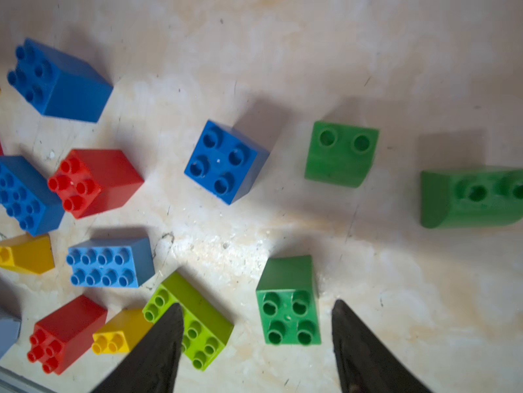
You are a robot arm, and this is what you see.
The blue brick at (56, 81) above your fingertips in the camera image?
Yep.
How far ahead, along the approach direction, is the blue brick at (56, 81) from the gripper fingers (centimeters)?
8.7 centimeters in the pointing direction.
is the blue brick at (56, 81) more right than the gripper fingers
nope
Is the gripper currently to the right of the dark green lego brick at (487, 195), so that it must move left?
nope
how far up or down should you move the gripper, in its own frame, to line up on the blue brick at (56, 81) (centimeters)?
The TCP, moving up or down in the tool frame to center on the blue brick at (56, 81), needs to go 8.5 centimeters up.
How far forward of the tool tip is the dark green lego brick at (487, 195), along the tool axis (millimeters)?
About 24 millimeters, forward only.
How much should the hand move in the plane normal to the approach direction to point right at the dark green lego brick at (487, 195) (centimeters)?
Move 10.2 centimeters to the right and 4.4 centimeters up.
